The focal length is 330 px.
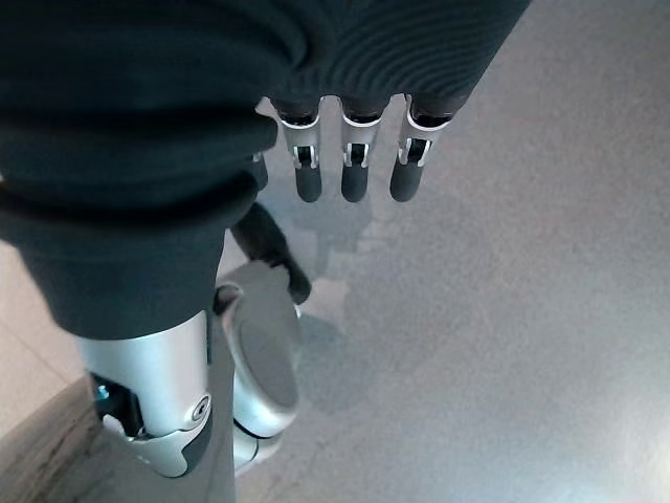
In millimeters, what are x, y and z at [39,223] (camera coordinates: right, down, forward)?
(-51, -8, 61)

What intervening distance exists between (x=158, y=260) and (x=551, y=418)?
0.68 meters

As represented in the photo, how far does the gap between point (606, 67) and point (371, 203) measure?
0.40 m

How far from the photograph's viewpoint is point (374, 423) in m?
0.57

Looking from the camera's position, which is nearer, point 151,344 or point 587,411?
point 151,344

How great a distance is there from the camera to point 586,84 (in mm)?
494

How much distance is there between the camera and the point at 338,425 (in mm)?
576

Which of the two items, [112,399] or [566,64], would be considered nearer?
[112,399]

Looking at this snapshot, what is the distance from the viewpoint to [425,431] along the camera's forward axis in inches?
22.22

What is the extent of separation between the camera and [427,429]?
564 mm

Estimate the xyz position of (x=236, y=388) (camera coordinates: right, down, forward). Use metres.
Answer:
(-0.060, 0.088, 0.241)

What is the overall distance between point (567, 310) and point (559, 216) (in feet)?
0.49

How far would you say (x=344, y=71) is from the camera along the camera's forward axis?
0.08m

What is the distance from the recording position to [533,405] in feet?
1.80

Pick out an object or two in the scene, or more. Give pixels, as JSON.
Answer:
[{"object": "bare grey floor", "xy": [523, 315]}]

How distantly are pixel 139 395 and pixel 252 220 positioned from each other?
1.530 feet

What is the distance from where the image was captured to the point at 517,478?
561 millimetres

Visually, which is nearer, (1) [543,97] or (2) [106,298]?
(2) [106,298]
